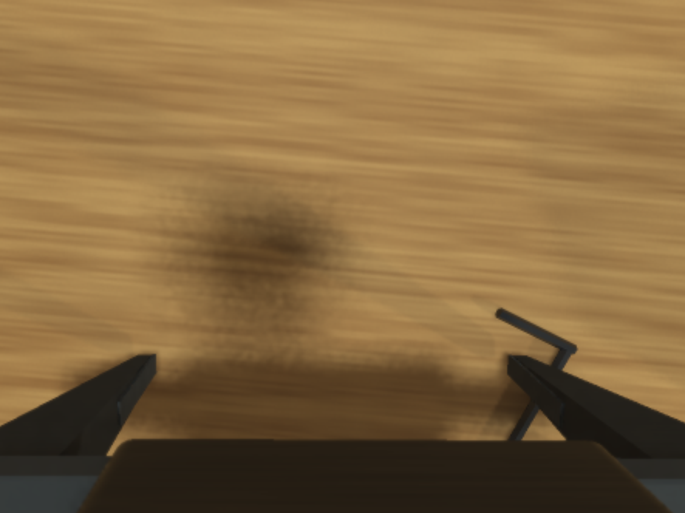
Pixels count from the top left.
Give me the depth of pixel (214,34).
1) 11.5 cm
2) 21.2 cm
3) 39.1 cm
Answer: 1) 11.5 cm
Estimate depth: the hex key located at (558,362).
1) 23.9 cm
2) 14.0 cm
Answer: 2) 14.0 cm
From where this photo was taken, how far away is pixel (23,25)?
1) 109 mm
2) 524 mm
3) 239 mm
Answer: 1) 109 mm
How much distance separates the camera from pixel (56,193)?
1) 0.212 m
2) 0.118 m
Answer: 2) 0.118 m
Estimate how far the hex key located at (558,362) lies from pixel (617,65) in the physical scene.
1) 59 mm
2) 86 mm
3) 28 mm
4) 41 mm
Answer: 2) 86 mm
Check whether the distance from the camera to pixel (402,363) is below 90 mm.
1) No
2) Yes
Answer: 1) No
